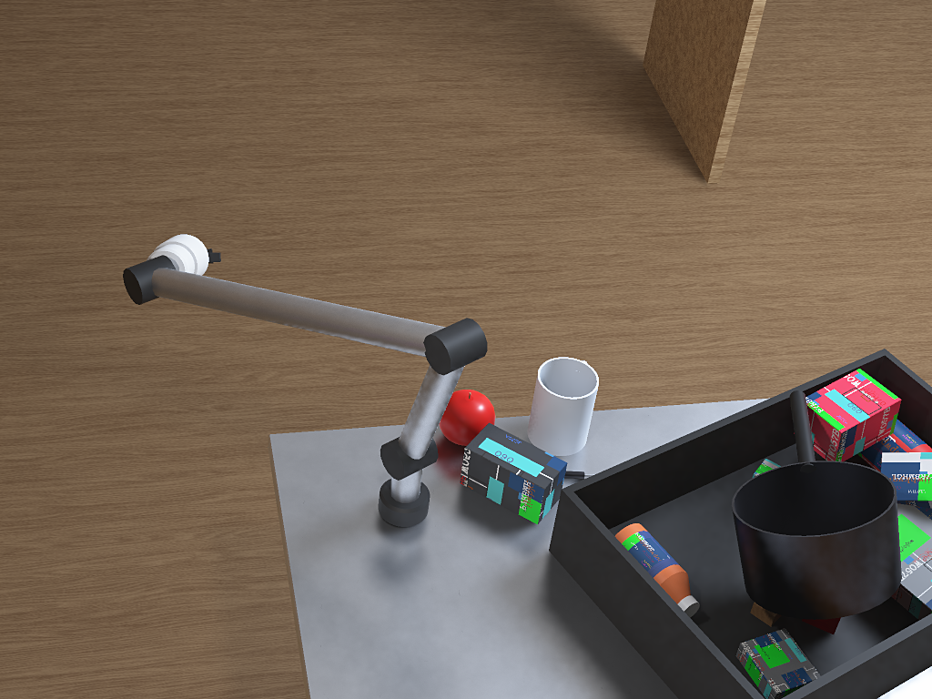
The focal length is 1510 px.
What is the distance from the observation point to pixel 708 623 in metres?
1.952

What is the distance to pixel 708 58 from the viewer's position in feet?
12.523

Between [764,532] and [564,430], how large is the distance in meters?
0.402

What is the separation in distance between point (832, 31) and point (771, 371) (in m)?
1.650

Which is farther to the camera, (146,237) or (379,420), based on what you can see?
(146,237)

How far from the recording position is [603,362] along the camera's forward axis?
3.310 meters

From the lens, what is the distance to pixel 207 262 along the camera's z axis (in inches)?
86.60

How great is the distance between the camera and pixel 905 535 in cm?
199.8

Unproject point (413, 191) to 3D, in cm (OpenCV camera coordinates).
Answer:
(-12.9, -39.0, 372.2)

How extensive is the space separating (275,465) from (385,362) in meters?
1.159

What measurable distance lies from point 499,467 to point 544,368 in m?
0.182

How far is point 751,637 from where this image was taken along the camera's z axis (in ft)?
6.369

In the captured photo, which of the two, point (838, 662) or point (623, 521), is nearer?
point (838, 662)

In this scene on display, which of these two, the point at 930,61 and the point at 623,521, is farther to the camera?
the point at 930,61

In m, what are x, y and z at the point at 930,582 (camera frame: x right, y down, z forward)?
(0.601, 0.302, 1.948)

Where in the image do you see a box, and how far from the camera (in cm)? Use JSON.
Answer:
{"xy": [776, 663], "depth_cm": 187.9}

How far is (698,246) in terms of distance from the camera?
3.671 m

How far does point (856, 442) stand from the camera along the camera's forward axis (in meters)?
2.098
